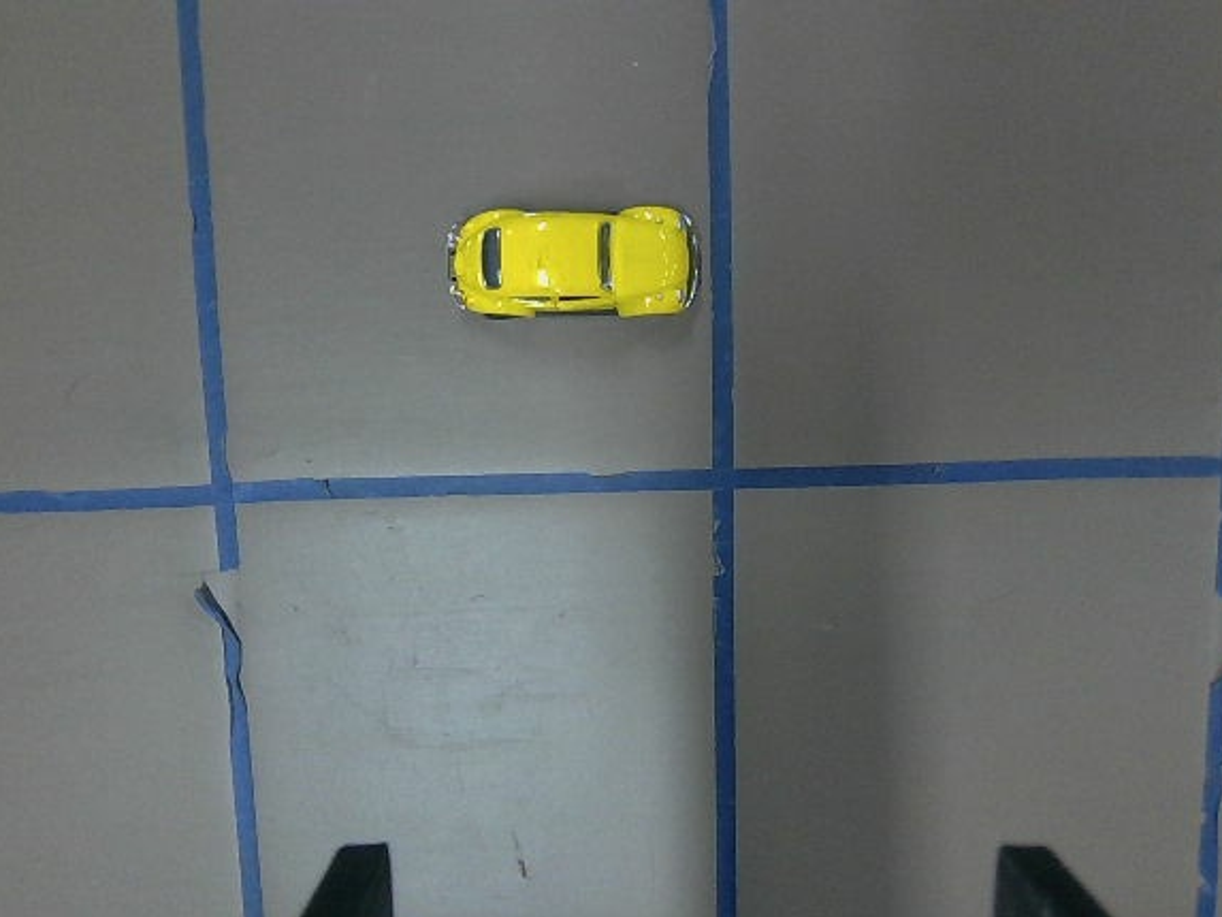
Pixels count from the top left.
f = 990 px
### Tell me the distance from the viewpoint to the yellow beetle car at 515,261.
About 429 millimetres from the camera.

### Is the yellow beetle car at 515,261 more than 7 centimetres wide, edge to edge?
no

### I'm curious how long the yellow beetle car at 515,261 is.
Around 112 millimetres long.

